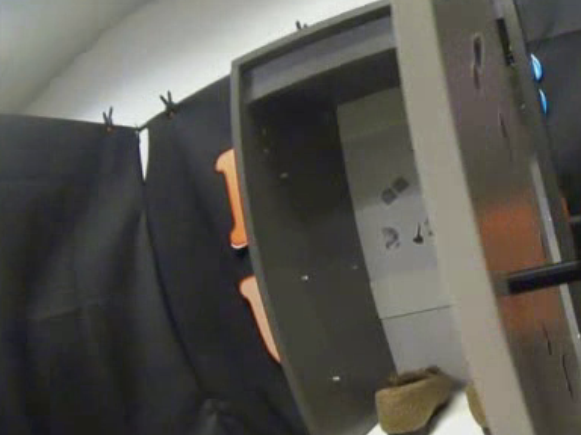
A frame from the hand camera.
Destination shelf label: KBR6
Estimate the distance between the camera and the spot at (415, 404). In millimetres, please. 576 mm.
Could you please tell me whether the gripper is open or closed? Can't tell from this view
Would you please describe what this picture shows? A tilted view shows an open grey cabinet with a brown object near its bottom, in front of black cloth hung with clips and decorated with orange shapes.
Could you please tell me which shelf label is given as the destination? The destination shelf label is KBR6.
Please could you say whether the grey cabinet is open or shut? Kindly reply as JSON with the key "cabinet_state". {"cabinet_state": "open"}
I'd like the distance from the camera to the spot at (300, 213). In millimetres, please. 739 mm.
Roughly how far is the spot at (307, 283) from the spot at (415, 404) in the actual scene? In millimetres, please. 238 mm.
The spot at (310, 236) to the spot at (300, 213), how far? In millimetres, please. 41 mm.
